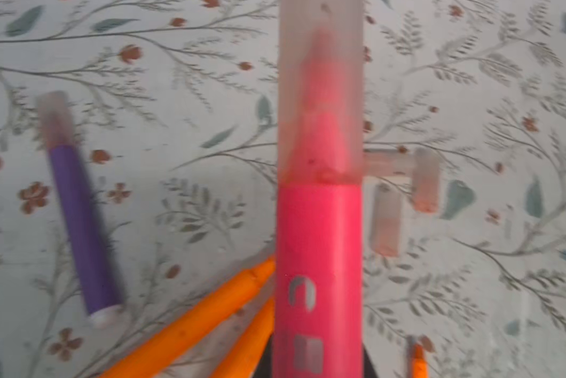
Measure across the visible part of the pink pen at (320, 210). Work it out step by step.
Physical size ~ 1.4 cm
Edge pixels: (277, 210), (361, 210)
Size in the image = 361 - 277 = 84 px
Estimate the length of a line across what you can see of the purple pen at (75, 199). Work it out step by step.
Physical size ~ 13.9 cm
Edge pixels: (47, 93), (108, 324)
Size in the image = sqrt((108 - 47)**2 + (324 - 93)**2) = 239 px
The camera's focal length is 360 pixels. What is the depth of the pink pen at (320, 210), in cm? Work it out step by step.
Depth = focal length * physical size / size in the image = 360 * 1.4 / 84 = 6.0 cm
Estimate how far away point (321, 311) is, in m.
0.06
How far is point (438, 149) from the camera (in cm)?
26.3
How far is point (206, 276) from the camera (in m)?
0.20
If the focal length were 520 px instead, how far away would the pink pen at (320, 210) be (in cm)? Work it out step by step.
Depth = focal length * physical size / size in the image = 520 * 1.4 / 84 = 8.7 cm
